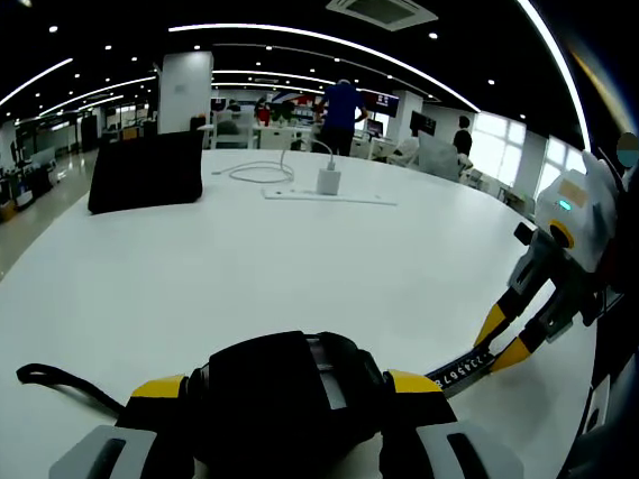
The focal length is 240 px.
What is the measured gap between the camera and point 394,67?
13.807 feet

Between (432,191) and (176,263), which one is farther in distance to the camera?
(432,191)

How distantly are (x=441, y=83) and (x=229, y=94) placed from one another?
5187mm

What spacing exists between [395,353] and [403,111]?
695.6 centimetres

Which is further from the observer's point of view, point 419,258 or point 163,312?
point 419,258

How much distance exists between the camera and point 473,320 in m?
0.222

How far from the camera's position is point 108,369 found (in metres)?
0.101

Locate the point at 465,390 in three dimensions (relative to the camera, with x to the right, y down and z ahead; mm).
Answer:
(127, 121, 142)

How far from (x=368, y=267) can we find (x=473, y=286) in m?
0.165

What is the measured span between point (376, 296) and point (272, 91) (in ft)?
21.865

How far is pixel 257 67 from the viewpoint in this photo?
16.077 feet

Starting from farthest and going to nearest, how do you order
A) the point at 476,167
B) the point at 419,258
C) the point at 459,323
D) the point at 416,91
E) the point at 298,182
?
the point at 416,91
the point at 476,167
the point at 298,182
the point at 419,258
the point at 459,323

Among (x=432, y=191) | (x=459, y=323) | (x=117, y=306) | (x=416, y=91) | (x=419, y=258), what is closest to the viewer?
(x=117, y=306)

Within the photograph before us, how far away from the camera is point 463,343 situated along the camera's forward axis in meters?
0.190

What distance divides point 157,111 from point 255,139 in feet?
10.791

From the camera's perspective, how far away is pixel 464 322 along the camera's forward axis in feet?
0.713

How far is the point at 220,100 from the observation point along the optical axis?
5.000 meters

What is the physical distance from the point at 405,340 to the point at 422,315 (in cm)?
4.4

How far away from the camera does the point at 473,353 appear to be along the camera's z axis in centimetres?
16.6

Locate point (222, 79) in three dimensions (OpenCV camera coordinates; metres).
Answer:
(-2.365, -4.312, 4.863)

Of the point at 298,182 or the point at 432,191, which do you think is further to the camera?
the point at 432,191

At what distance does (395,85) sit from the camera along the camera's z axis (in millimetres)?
5490

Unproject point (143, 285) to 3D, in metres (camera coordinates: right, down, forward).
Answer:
(-0.171, 0.042, 0.184)
